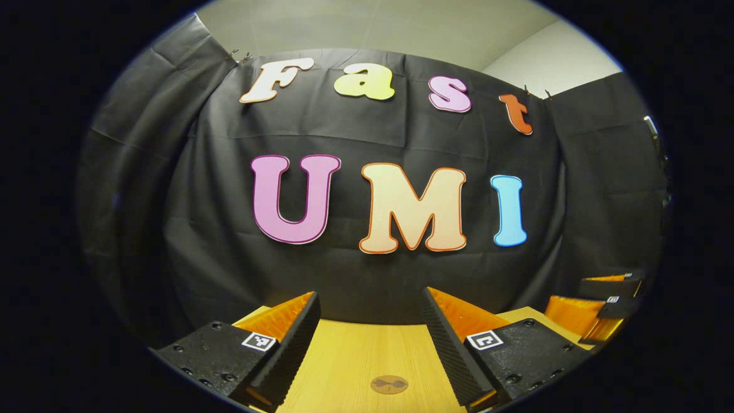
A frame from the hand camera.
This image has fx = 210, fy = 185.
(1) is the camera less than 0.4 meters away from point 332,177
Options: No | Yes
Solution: No
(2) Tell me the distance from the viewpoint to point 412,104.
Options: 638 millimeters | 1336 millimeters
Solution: 638 millimeters
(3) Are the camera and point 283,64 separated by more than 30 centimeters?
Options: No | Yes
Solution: Yes
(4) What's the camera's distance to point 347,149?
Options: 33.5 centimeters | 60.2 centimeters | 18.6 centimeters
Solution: 60.2 centimeters
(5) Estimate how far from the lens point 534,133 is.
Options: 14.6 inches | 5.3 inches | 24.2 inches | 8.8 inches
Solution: 24.2 inches
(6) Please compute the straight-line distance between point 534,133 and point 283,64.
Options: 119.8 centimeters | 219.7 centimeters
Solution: 119.8 centimeters
